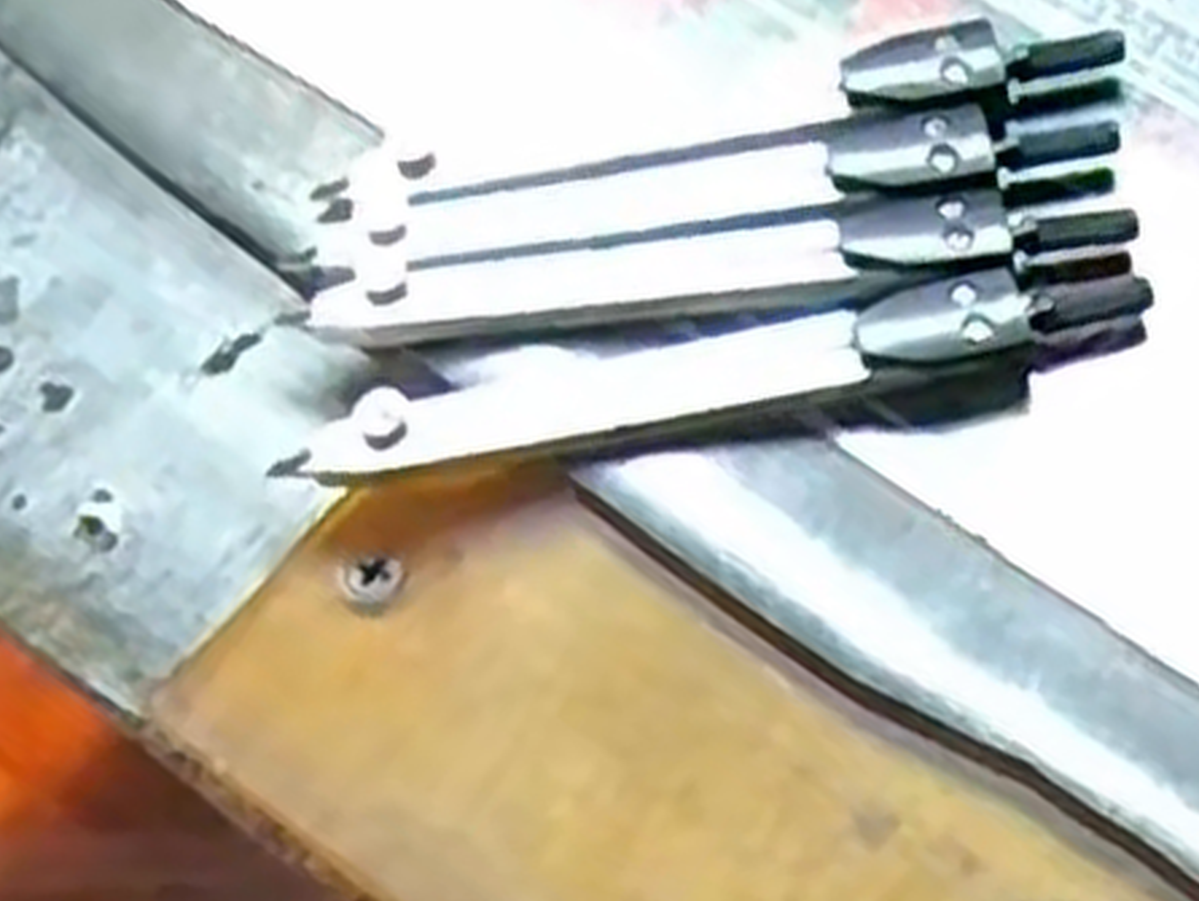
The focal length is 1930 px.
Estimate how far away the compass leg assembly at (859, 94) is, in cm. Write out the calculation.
Edge pixels: (332, 179), (1123, 55)
True size ≈ 11.5 cm
Size in pixels = √((1123 − 332)² + (179 − 55)²) = 801 px
Depth = focal length × true size ÷ size in pixels = 1930 × 11.5 ÷ 801 = 27.7 cm
